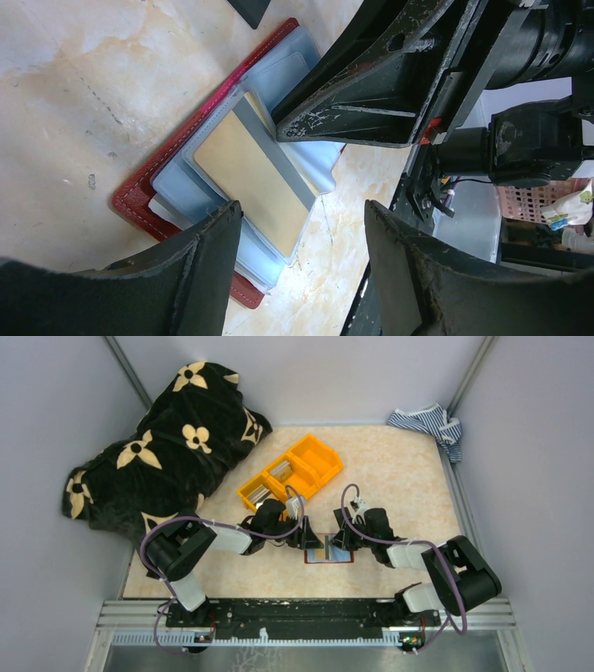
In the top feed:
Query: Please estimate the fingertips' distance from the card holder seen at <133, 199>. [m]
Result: 0.076 m.
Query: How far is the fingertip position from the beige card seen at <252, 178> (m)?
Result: 0.034 m.
